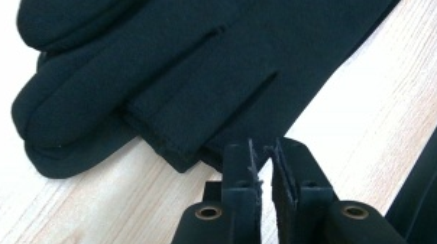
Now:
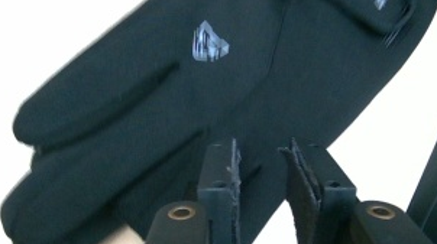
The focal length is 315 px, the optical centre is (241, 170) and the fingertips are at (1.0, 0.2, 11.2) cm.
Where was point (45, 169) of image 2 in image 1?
[53, 71]
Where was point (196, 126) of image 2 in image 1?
[209, 25]
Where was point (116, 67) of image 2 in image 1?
out of view
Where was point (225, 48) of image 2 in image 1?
out of view
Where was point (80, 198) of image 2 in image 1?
[90, 101]
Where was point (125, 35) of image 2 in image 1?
out of view
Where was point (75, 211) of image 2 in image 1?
[86, 114]
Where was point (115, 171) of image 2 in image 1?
[124, 73]
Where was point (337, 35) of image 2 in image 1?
out of view
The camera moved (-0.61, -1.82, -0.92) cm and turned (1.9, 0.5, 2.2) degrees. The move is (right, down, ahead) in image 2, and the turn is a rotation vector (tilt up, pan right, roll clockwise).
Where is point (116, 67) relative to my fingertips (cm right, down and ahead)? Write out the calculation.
In image 1: out of view, so can't triangulate
Depth by eye: about 11.7 cm
Right of the camera = (x - centre x) * depth / focal length = (116 - 241) * 11.7 / 315 = -4.6 cm
Down from the camera = (y - centre y) * depth / focal length = (67 - 170) * 11.7 / 315 = -3.8 cm
Offset = (right, down, depth) - fingertips = (-4.6, -3.8, 11.7) - (1.0, 0.2, 11.2) = (-5.6, -4.0, 0.5) cm
Between the fingers? no
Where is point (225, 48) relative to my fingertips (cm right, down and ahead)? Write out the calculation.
In image 1: out of view, so can't triangulate
Depth by eye: about 13.2 cm
Right of the camera = (x - centre x) * depth / focal length = (225 - 241) * 13.2 / 315 = -0.7 cm
Down from the camera = (y - centre y) * depth / focal length = (48 - 170) * 13.2 / 315 = -5.1 cm
Offset = (right, down, depth) - fingertips = (-0.7, -5.1, 13.2) - (1.0, 0.2, 11.2) = (-1.7, -5.3, 2.0) cm
Between the fingers? no
